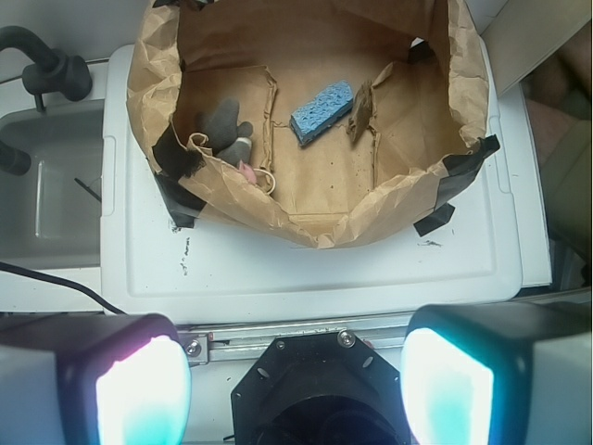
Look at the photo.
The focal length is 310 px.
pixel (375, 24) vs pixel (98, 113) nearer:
pixel (375, 24)
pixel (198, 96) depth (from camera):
302 millimeters
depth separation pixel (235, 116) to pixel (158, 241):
47 millimeters
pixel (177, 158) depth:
171 millimeters
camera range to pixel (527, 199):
306 millimeters
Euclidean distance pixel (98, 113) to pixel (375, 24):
312 millimeters
